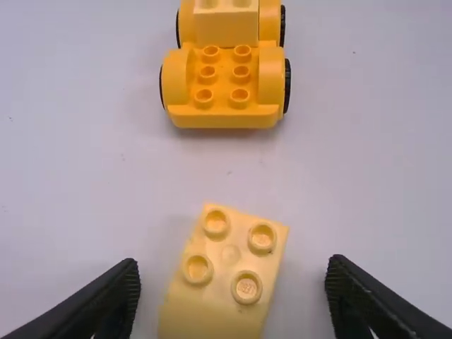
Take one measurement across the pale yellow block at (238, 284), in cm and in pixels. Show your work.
Actual size ≈ 3.0 cm
Opposite edges: (179, 269), (272, 293)
Size in the image = sqrt((272 - 179)^2 + (293 - 269)^2) = 96 px
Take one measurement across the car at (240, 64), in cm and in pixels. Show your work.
Actual size ≈ 5.6 cm
Opposite edges: (162, 64), (286, 64)
Size in the image = 286 - 162 = 124 px
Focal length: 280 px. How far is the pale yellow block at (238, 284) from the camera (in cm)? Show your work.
Depth = focal length * actual size / size in the image = 280 * 3.0 / 96 = 8.8 cm
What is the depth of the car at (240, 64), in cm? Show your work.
Depth = focal length * actual size / size in the image = 280 * 5.6 / 124 = 12.6 cm
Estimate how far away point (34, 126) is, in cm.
15.3
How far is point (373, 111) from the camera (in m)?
0.146
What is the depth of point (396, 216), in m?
0.115
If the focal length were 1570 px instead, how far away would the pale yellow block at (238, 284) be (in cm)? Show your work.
Depth = focal length * actual size / size in the image = 1570 * 3.0 / 96 = 49.1 cm
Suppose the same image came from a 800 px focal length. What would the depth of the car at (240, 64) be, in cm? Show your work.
Depth = focal length * actual size / size in the image = 800 * 5.6 / 124 = 36.1 cm
